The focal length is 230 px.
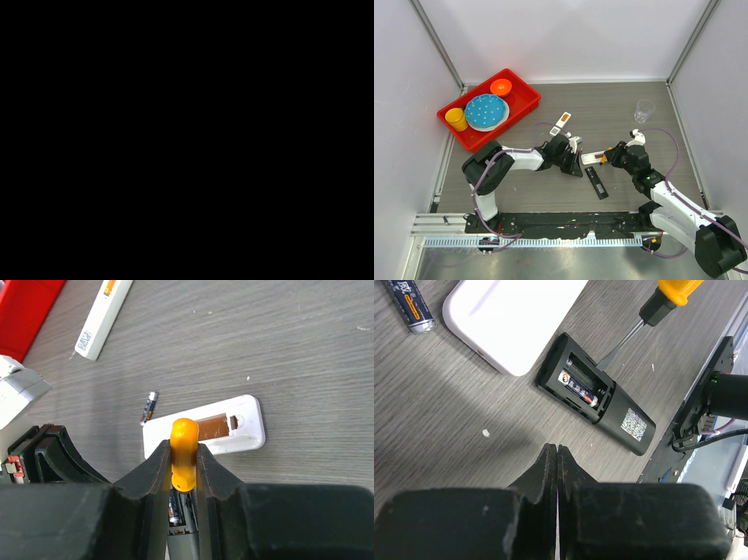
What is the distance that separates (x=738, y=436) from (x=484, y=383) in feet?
2.32

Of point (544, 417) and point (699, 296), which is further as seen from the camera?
point (699, 296)

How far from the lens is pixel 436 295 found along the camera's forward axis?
0.10 meters

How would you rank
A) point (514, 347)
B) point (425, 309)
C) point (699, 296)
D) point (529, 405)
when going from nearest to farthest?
point (425, 309)
point (514, 347)
point (529, 405)
point (699, 296)

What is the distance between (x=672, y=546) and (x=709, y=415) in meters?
0.38

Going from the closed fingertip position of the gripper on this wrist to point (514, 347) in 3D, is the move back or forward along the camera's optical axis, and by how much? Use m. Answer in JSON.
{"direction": "back", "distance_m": 0.035}

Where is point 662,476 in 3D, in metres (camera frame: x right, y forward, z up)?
(0.138, 0.315, -0.077)

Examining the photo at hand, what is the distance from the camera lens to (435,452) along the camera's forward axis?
0.12 metres

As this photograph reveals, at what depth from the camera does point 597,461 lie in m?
0.21

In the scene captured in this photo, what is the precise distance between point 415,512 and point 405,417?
89 mm

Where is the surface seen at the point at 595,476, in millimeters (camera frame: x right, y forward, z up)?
(31, 212, -51)

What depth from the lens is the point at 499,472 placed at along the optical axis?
0.14 m

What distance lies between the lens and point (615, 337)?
0.19 m

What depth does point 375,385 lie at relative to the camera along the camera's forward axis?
94mm

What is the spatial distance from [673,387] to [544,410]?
7.80 inches

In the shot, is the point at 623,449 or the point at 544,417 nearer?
the point at 544,417

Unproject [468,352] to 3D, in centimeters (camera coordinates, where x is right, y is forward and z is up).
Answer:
(-4.7, 11.5, 3.5)

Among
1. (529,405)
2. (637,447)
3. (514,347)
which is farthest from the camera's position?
(637,447)

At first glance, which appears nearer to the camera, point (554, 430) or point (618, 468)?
point (554, 430)

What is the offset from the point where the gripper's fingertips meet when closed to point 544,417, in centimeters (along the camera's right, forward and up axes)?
(-0.8, 0.8, 2.1)

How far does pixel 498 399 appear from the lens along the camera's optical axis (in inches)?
5.19

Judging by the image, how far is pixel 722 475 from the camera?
0.57 metres

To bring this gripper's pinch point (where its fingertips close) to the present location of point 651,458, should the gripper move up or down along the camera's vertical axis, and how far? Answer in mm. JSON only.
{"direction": "down", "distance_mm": 28}

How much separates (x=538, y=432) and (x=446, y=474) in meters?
0.06

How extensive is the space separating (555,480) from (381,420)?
7.9 centimetres

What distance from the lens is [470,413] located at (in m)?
0.12

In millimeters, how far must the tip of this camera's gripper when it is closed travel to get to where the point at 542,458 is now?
38
